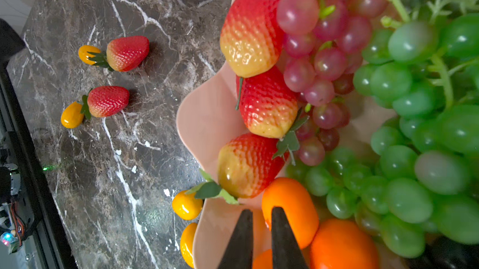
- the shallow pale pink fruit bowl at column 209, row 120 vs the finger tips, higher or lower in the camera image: higher
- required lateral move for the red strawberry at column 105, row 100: left
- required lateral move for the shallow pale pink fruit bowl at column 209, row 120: left
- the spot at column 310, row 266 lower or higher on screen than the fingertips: lower
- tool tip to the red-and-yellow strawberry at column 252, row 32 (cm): 9
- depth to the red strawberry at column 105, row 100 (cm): 24
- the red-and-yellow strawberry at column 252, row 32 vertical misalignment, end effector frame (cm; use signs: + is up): 8
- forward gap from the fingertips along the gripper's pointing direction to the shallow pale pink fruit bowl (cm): 7
